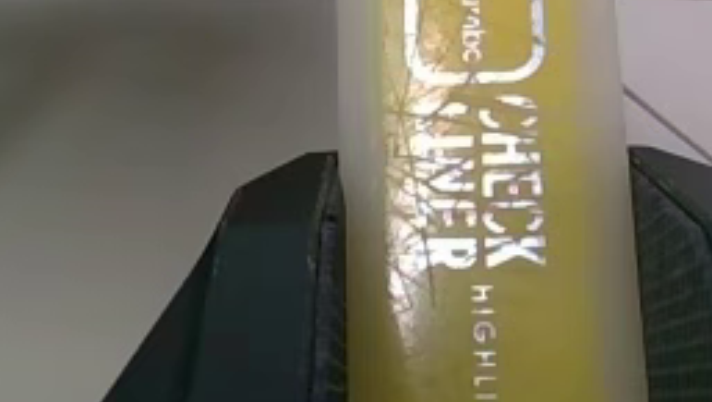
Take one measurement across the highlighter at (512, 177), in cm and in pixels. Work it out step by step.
Real size: about 2.3 cm
Endpoints: (342, 180), (627, 176)
Size in the image = sqrt((627 - 342)^2 + (180 - 176)^2) = 285 px
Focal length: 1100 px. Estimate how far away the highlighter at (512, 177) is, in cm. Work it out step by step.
Distance from the camera = focal length * real size / size in the image = 1100 * 2.3 / 285 = 8.9 cm
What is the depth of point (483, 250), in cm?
8.5
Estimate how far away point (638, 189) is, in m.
0.088
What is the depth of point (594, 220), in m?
0.086
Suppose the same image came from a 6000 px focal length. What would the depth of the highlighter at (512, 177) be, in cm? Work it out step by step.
Distance from the camera = focal length * real size / size in the image = 6000 * 2.3 / 285 = 48.4 cm
